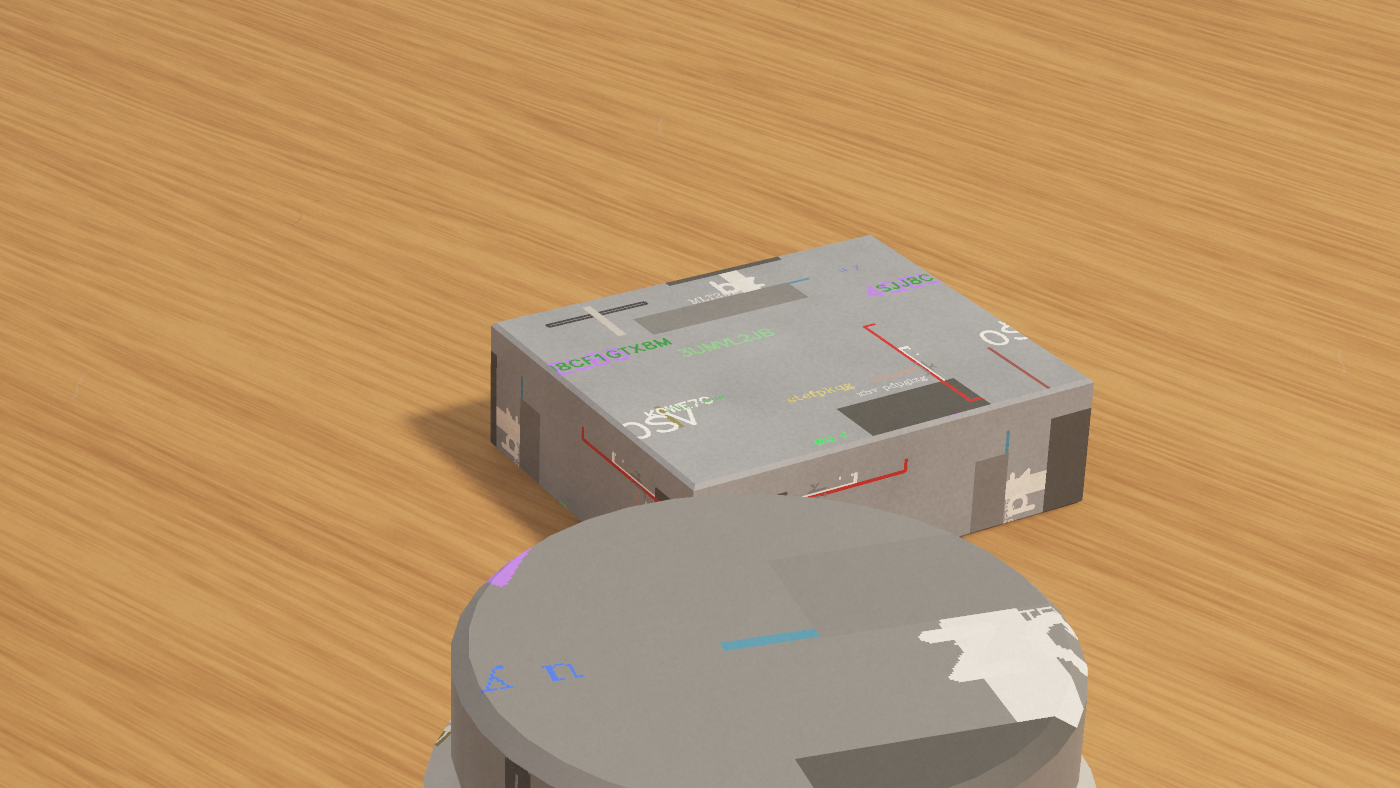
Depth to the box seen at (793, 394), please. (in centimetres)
62

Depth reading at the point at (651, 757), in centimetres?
35

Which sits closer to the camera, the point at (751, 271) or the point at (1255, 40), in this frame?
point at (751, 271)

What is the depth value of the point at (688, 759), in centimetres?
35

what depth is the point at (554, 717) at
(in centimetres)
36

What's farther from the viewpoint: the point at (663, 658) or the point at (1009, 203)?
point at (1009, 203)

